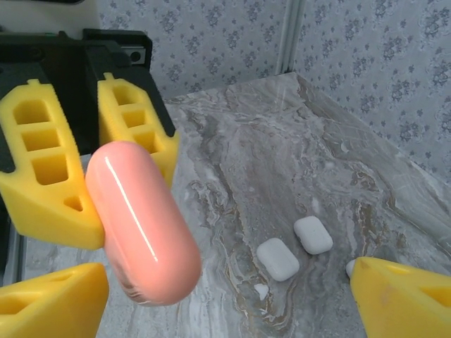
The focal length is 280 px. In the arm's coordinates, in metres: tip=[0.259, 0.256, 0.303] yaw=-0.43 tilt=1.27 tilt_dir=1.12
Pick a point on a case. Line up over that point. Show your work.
Case: at (141, 222)
Where the gripper would land: below the picture
Gap right in the picture ≈ -0.027 m
Gap up in the picture ≈ 0.003 m
Picture right, in the arm's axes = (cos(yaw), sin(yaw)) = (cos(-0.43), sin(-0.43)) = (0.909, -0.417)
Picture up, in the arm's axes = (-sin(yaw), cos(yaw)) = (0.417, 0.909)
Move = gap right × picture right + gap up × picture up = -0.027 × (0.909, -0.417) + 0.003 × (0.417, 0.909) = (-0.023, 0.014) m
New position = tip + move = (0.259, 0.256) + (-0.023, 0.014) = (0.236, 0.270) m
Distance to move = √((-0.023)² + 0.014²) = 0.027 m
Already lined up (within 0.02 m)? 0.027 ≥ 0.02, so no
